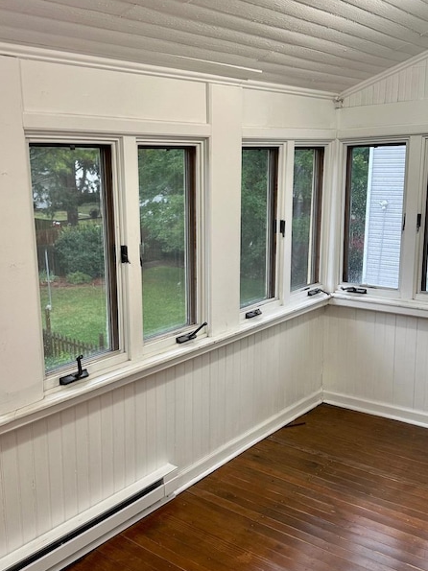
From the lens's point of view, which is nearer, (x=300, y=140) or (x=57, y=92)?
(x=57, y=92)

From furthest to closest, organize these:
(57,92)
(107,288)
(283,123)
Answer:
(283,123) → (107,288) → (57,92)

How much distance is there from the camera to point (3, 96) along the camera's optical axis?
210 centimetres

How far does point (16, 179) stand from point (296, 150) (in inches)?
86.4

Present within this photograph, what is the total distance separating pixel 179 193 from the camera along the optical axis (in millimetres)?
3052

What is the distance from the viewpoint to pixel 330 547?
2701mm

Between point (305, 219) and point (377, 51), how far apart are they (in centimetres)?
120

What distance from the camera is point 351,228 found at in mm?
4203

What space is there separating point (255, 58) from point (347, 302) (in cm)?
198

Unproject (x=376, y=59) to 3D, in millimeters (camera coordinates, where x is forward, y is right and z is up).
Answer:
(3517, 1002, 1395)

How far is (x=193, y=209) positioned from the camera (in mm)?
3111

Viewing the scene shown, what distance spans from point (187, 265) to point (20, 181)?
1.17 metres

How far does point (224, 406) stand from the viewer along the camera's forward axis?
11.3ft

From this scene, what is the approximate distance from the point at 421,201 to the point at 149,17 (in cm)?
236

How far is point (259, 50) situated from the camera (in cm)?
283

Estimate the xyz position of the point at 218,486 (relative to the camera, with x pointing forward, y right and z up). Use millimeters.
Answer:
(3231, 25, -1148)

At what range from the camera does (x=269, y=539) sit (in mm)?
2753

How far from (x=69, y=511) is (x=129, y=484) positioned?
369 mm

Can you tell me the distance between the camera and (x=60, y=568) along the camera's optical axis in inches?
98.7

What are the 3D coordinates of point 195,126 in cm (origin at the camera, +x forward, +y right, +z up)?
(292, -10, 82)

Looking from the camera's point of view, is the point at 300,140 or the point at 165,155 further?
the point at 300,140

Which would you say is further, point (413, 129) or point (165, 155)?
point (413, 129)

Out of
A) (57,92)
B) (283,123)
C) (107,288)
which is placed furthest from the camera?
(283,123)
